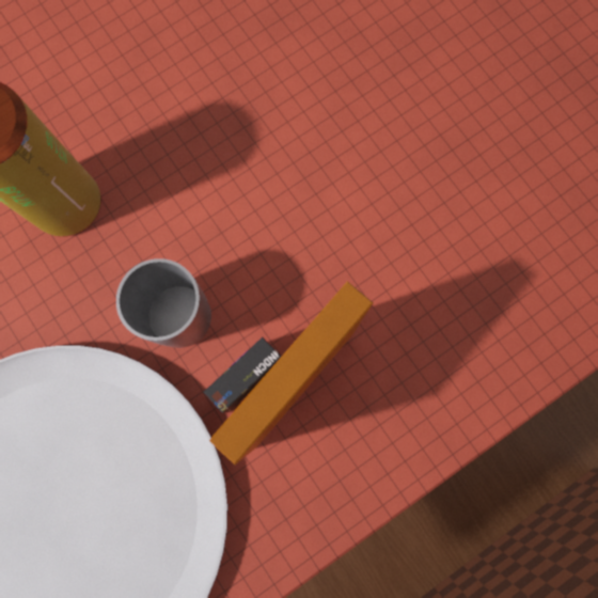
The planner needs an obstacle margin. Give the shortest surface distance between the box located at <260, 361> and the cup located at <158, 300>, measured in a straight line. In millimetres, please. 31 mm
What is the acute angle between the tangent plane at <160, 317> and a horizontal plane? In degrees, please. 0°
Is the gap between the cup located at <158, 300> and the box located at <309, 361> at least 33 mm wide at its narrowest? yes
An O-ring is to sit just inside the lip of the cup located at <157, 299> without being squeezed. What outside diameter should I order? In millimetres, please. 46 mm
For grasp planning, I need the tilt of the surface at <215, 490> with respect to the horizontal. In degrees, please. 34°
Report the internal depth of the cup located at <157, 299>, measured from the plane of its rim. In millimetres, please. 65 mm
